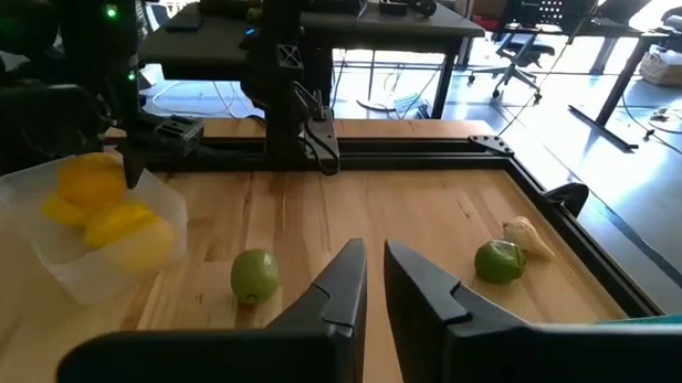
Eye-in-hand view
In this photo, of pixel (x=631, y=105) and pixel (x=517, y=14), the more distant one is pixel (x=631, y=105).
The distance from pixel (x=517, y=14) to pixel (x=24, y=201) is 2249 mm.
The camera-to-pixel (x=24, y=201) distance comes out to 398 mm.
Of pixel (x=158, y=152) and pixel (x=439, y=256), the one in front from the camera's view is pixel (x=158, y=152).
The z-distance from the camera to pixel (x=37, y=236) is 399 mm.
